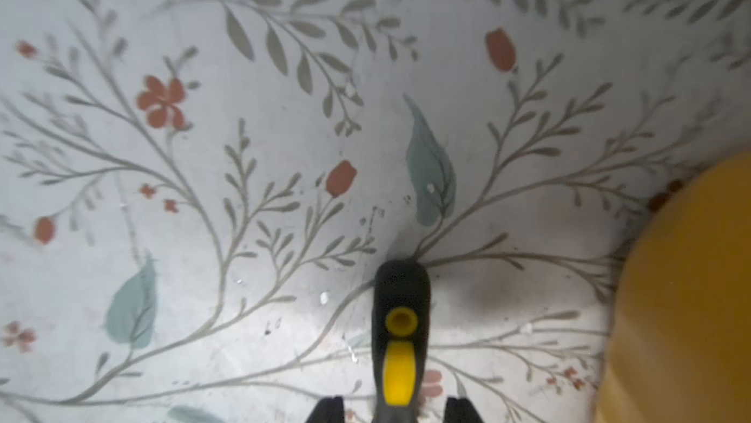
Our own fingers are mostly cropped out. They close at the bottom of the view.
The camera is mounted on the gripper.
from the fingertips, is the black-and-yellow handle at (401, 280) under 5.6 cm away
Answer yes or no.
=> Yes
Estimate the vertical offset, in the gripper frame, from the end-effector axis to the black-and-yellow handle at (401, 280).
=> 3.1 cm up
